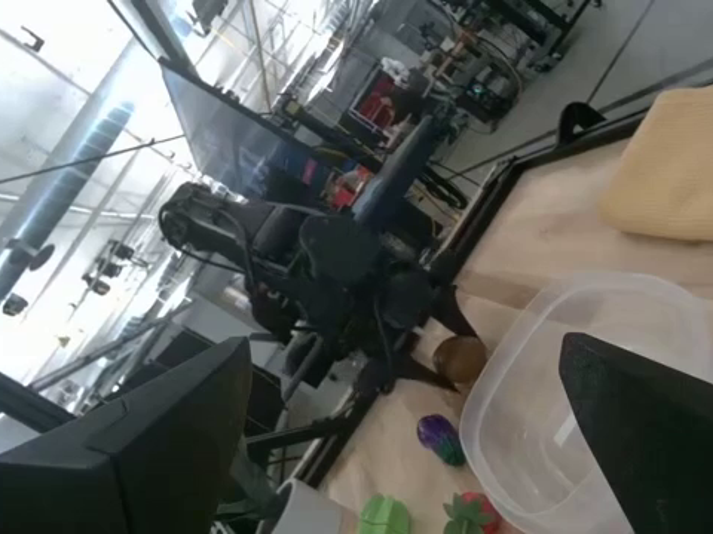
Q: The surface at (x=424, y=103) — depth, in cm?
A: I'd say 468.2 centimeters.
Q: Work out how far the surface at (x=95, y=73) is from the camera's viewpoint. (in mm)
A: 3766 millimeters from the camera.
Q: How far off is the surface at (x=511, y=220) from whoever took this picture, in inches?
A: 27.5 inches, roughly.
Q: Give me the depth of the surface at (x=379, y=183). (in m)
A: 1.248 meters or so.
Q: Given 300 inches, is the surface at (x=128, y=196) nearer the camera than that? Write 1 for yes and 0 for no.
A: 1
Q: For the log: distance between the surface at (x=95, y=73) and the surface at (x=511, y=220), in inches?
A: Roughly 160.3 inches.
